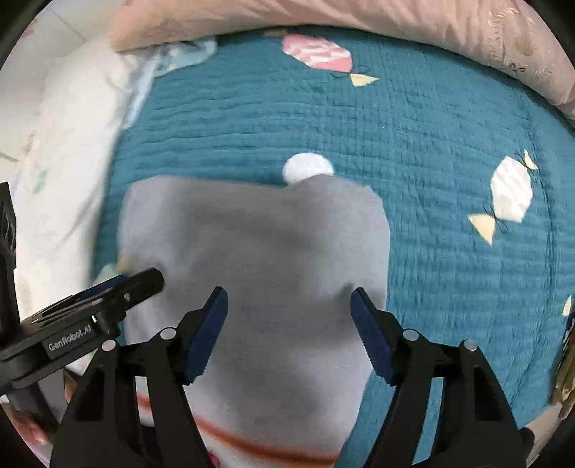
The real-world distance between the spot at pixel <151, 123> and the spot at pixel <389, 354> is approximately 13.6 inches.
The distance from the camera to the grey garment at <251, 252> is 6.2 inches.
From the lens, the spot at pixel <452, 200> is about 6.0 inches away.
The spot at pixel <388, 329> sits 3.2 inches from the camera.
The distance from the spot at pixel <283, 153> to the grey garment at <251, 252> is 3.6 inches.
